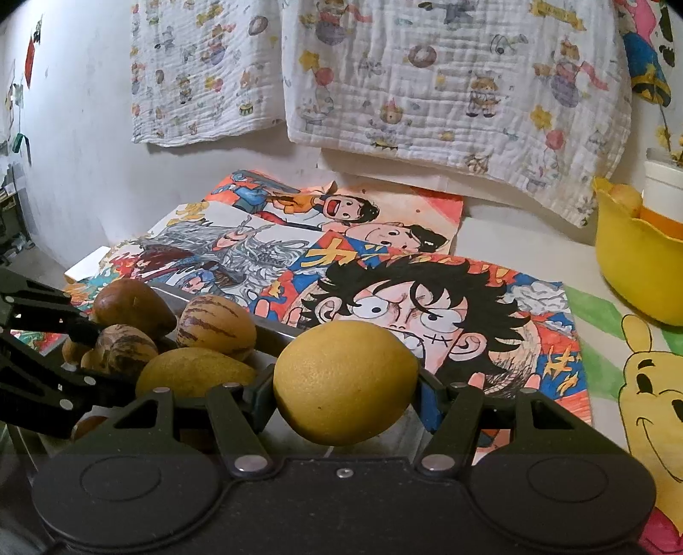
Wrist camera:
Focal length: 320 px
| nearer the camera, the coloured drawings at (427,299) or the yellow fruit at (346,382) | yellow fruit |
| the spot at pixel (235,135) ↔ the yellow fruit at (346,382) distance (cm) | 56.5 |
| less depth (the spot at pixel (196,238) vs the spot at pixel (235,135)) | spot at pixel (196,238) |
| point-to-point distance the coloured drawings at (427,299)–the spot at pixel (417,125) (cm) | 24.8 |
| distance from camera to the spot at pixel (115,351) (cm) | 15.1 |
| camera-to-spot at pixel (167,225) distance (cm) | 39.0 |
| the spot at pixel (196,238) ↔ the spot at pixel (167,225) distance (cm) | 6.8 |
